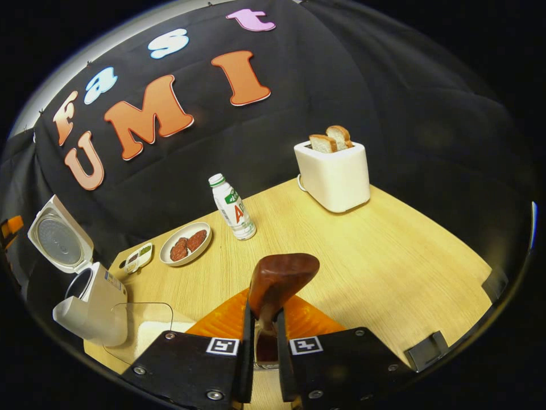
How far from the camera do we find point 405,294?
189 millimetres

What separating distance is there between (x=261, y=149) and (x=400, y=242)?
2.009 feet

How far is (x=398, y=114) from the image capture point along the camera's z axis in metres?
0.54

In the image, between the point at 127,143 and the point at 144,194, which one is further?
the point at 144,194

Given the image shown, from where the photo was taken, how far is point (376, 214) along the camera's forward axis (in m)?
0.37

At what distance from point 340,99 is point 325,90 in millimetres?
83

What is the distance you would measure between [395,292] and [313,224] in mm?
269

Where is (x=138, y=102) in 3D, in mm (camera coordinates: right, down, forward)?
(-548, -491, 490)

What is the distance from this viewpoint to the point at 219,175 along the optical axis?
0.42m

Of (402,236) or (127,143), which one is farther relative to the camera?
(127,143)

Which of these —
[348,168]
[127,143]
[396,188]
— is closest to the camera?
[348,168]

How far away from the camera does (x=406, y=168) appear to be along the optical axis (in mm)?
661

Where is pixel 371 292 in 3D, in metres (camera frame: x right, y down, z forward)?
(0.154, 0.149, 0.222)

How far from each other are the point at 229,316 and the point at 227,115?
0.72 metres

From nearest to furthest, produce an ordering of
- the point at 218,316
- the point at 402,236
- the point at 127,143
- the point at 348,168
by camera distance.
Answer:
the point at 218,316 < the point at 402,236 < the point at 348,168 < the point at 127,143

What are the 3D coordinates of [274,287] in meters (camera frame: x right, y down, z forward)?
(0.001, 0.042, 0.076)

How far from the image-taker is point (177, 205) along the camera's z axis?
75.2 cm

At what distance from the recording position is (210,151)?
674mm

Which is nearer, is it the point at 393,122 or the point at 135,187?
the point at 393,122

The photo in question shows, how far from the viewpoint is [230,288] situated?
1.093 feet

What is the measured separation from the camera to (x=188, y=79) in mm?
502

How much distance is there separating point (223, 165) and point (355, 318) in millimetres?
706

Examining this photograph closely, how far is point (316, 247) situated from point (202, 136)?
0.61 m
